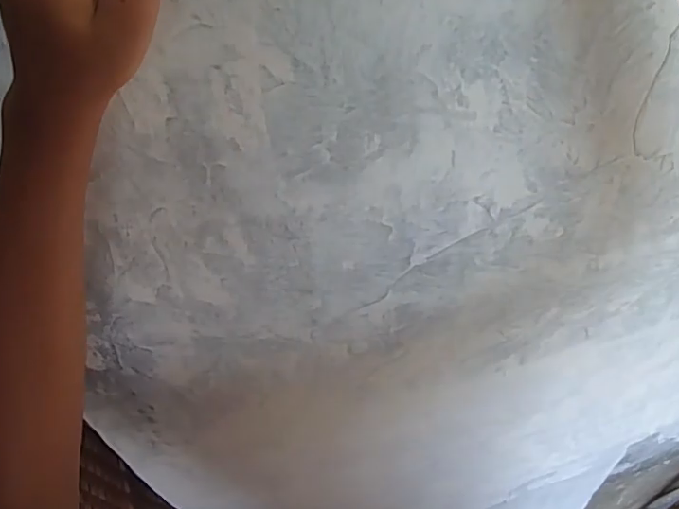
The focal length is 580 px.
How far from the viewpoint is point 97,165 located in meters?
0.30

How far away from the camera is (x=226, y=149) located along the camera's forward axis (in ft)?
1.02

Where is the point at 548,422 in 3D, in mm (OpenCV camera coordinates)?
(252, 220, 677)

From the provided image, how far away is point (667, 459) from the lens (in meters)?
1.02

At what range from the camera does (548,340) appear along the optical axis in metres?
0.52

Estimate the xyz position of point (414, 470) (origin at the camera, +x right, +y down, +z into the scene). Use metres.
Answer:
(0.086, 0.277, 0.699)

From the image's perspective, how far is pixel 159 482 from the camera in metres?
0.62

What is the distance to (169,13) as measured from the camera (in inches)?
9.72

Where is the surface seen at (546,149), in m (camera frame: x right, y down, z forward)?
(0.128, -0.063, 0.341)

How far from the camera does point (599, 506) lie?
3.837ft

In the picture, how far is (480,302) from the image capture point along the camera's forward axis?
447 millimetres

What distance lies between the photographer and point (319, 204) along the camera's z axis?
348mm
